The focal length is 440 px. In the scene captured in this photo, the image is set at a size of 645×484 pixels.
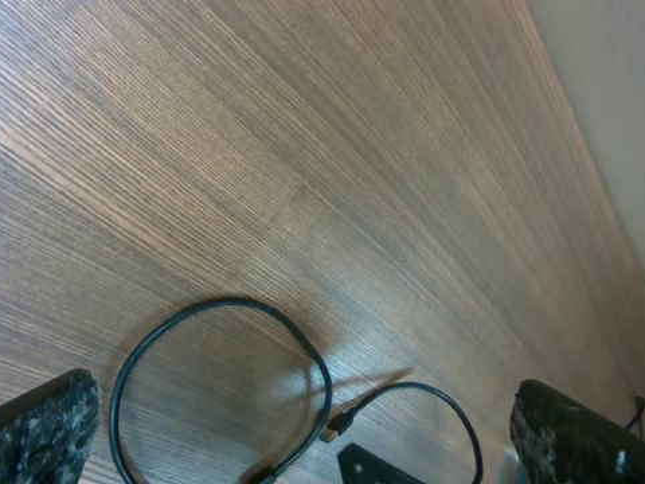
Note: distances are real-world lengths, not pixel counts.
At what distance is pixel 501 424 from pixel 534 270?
0.190 m

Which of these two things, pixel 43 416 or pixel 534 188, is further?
pixel 534 188

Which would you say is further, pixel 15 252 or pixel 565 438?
pixel 15 252

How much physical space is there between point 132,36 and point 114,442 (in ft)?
0.793

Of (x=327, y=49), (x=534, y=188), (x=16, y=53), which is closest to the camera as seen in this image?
(x=16, y=53)

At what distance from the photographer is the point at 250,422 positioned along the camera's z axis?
32.4cm

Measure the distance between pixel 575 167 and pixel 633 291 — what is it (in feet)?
0.947

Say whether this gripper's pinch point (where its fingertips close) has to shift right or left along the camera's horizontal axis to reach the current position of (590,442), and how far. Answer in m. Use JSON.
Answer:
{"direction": "right", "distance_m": 0.047}

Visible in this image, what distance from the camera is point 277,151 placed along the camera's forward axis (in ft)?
0.977

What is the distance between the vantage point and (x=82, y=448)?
0.089 metres

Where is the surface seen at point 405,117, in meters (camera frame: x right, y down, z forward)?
(0.067, -0.101, 0.357)

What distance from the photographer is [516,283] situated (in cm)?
49.0

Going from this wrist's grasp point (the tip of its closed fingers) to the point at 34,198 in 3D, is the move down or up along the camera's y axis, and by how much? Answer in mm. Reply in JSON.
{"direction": "up", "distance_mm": 57}

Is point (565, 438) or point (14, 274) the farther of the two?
point (14, 274)

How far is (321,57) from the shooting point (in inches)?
11.96

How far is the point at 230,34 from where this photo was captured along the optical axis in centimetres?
26.6

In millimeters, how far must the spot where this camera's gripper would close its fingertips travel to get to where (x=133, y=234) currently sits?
197

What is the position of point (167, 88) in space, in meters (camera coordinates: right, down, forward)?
(-0.091, -0.090, 0.251)

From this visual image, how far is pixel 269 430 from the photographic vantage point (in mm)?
335

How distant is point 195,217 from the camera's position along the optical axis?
27.4 cm

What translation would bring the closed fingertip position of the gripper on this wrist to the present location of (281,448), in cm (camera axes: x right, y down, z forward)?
(-3.0, 13.1, 25.0)

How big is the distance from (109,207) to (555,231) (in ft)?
1.572

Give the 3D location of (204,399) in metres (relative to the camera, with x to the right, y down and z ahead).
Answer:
(-0.082, 0.110, 0.300)

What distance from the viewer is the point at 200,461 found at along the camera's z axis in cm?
30.7

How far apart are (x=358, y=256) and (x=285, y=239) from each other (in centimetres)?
7.0

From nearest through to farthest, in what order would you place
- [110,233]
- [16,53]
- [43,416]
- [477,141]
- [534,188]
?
[43,416], [16,53], [110,233], [477,141], [534,188]

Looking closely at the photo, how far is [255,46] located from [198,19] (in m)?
0.039
